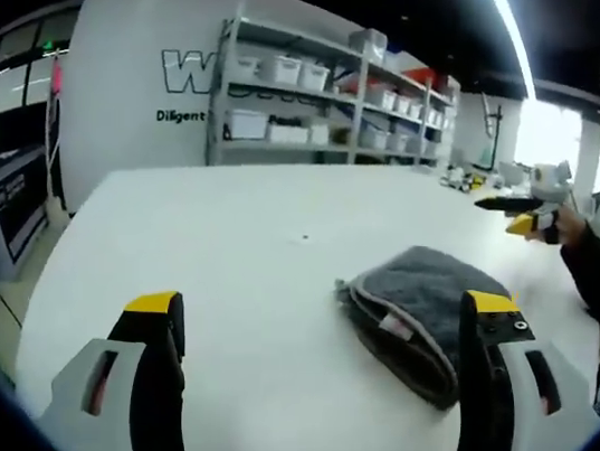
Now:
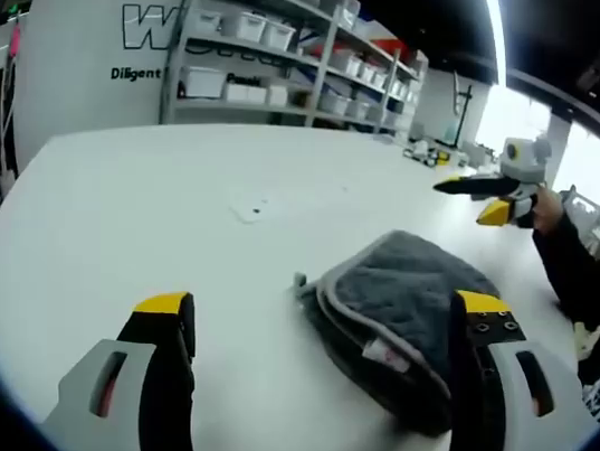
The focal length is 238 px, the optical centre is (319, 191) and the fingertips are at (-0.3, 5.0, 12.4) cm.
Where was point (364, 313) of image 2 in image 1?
[382, 296]
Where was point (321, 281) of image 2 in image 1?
[354, 281]
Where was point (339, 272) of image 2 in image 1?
[367, 273]
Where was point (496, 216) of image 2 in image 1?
[521, 227]
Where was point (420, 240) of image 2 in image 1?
[438, 252]
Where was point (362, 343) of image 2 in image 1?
[380, 319]
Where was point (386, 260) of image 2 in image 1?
[405, 265]
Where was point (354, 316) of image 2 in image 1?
[375, 298]
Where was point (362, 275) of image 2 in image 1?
[385, 275]
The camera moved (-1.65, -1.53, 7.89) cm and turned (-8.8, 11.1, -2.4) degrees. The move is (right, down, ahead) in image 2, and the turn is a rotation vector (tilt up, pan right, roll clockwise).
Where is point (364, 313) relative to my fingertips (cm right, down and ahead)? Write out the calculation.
Same point in image 1: (382, 296)
Lens distortion: significant, but it mostly cancels in the depth
With the camera's turn undone = (382, 296) rotated by (8.8, -11.1, 2.4) degrees = (329, 254)
Shift in y = 254 - 313 = -59 px
Pixels from centre = 254 - 191 = 63 px
Depth = (focal length × move down - pixels from centre × move ahead) / shift = (238 × (-1.53) - 63 × 7.89) / (-59) = (-364.14 - 497.07) / (-59) = -861.21 / (-59) = 14.6 cm
Right of the camera ≈ 3.1 cm
Down from the camera ≈ 8.4 cm
From the fingertips = (right, down, depth) - fingertips = (3.1, 8.4, 14.6) - (-0.3, 5.0, 12.4) = (3.4, 3.4, 2.2) cm
Is that point where the fingertips would close? no
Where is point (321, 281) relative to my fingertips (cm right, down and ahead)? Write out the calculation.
Same point in image 1: (354, 281)
Lens distortion: small
With the camera's turn undone = (354, 281) rotated by (8.8, -11.1, 2.4) degrees = (304, 241)
Shift in y = 241 - 281 = -40 px
Pixels from centre = 241 - 191 = 50 px
Depth = (focal length × move down - pixels from centre × move ahead) / shift = (238 × (-1.53) - 50 × 7.89) / (-40) = (-364.14 - 394.5) / (-40) = -758.64 / (-40) = 19.0 cm
Right of the camera ≈ 0.2 cm
Down from the camera ≈ 7.5 cm
From the fingertips = (right, down, depth) - fingertips = (0.2, 7.5, 19.0) - (-0.3, 5.0, 12.4) = (0.5, 2.5, 6.6) cm
Is that point where the fingertips would close? no
